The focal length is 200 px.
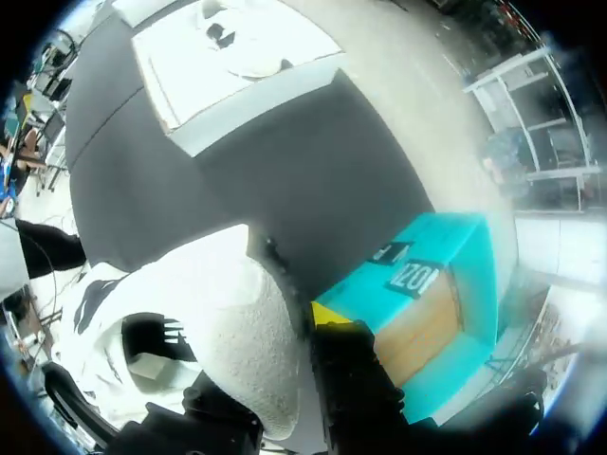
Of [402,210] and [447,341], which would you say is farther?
[447,341]

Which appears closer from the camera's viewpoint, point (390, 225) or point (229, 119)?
point (229, 119)

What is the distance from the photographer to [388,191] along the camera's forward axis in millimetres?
334

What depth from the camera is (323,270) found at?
0.326 meters

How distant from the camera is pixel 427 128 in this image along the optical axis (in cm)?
34.1

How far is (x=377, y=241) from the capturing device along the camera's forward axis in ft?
1.100

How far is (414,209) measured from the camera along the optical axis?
0.342 meters

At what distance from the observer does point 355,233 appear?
33.0 centimetres

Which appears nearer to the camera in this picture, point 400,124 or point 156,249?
point 156,249

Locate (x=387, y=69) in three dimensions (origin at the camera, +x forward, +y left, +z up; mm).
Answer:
(325, -213, 376)

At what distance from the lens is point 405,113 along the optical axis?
0.332m

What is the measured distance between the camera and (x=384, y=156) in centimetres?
33.0

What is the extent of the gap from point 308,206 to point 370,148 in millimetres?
159

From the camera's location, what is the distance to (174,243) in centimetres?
29.5

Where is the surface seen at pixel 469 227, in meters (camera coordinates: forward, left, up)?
(0.194, -0.231, 0.002)

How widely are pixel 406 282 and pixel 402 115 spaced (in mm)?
341

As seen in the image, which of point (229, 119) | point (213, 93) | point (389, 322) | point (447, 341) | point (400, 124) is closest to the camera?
point (389, 322)

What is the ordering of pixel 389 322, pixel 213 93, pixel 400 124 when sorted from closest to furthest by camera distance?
pixel 389 322, pixel 213 93, pixel 400 124

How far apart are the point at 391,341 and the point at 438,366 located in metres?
0.216

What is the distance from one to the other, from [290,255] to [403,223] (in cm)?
21.8

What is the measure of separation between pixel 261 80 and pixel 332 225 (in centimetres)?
24.5

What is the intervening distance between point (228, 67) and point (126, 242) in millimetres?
389

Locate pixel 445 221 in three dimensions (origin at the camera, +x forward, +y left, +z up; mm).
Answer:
(256, -236, 12)
